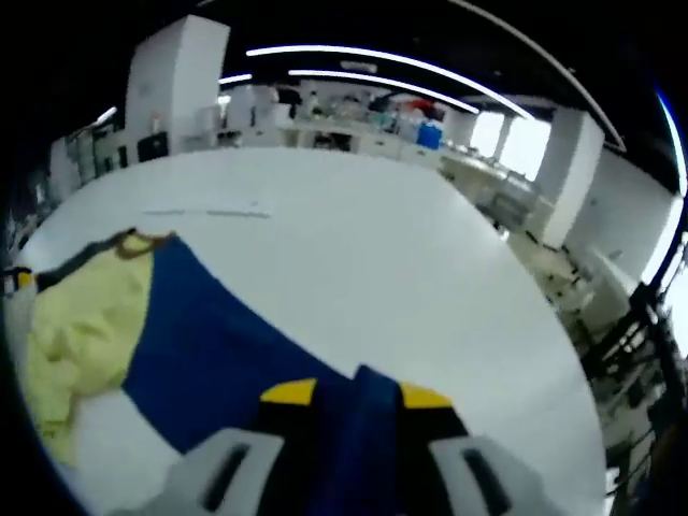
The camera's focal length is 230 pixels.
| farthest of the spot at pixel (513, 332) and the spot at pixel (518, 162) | the spot at pixel (518, 162) |
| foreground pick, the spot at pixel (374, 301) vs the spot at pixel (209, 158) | the spot at pixel (374, 301) |
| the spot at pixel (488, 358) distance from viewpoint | 0.169 metres |
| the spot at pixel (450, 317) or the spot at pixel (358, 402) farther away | the spot at pixel (450, 317) |
